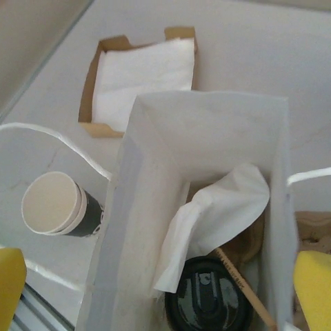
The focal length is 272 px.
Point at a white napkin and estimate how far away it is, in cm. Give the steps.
Position in the image: (218, 217)
Endpoints: (156, 267), (261, 175)
Size in pixels = √((261 - 156)² + (267 - 175)²) = 140 px
Real size ≈ 14.6 cm
Depth = focal length × real size / size in pixels = 272 × 14.6 / 140 = 28.4 cm
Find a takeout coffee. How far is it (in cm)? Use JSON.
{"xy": [210, 298], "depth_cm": 26.5}
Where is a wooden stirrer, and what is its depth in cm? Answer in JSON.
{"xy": [247, 291], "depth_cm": 23.6}
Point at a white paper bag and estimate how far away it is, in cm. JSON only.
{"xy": [143, 207], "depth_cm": 24.7}
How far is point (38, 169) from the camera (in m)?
0.558
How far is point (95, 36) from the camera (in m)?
0.670
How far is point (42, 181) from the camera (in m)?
0.385
